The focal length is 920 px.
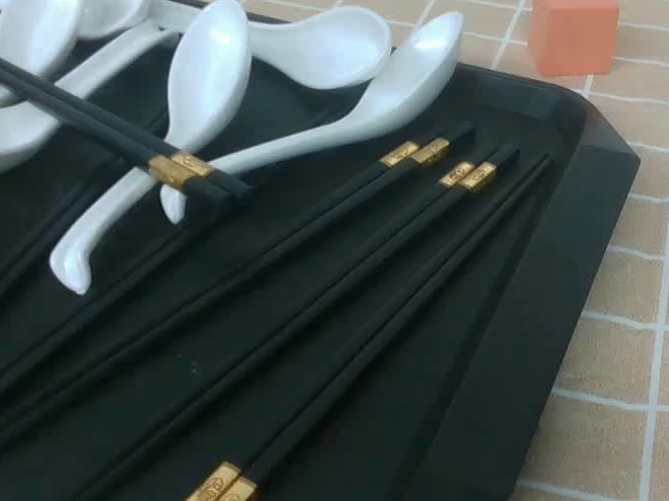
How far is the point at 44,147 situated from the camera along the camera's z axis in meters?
0.413

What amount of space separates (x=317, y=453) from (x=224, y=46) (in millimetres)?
204

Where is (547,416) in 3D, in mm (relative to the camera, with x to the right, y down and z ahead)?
(70, 55, 296)

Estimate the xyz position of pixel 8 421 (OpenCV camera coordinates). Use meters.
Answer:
(-0.100, 0.054, 0.300)

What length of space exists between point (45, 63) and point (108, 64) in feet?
0.090

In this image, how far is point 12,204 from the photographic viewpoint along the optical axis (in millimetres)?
384

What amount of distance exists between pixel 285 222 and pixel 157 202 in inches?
2.01

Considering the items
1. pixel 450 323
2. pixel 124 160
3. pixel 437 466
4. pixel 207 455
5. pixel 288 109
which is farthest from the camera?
pixel 288 109

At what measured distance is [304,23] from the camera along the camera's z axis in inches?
17.72

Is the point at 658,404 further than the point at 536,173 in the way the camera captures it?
No

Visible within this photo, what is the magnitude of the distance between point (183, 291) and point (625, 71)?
0.869 feet

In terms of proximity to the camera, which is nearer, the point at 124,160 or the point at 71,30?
the point at 124,160

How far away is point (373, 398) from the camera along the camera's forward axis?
0.303m

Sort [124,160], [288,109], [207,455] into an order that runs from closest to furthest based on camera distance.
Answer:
[207,455] → [124,160] → [288,109]

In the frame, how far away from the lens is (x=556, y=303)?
30.6 centimetres

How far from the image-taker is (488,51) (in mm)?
492

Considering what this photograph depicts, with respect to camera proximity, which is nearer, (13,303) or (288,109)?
(13,303)

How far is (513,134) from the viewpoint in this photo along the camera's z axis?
16.50 inches

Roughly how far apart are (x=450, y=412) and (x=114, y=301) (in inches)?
5.25

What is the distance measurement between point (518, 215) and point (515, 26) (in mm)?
180

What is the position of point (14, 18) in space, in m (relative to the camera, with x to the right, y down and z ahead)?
(-0.141, -0.103, 0.442)

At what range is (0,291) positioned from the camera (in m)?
0.340

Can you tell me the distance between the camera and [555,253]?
326 millimetres
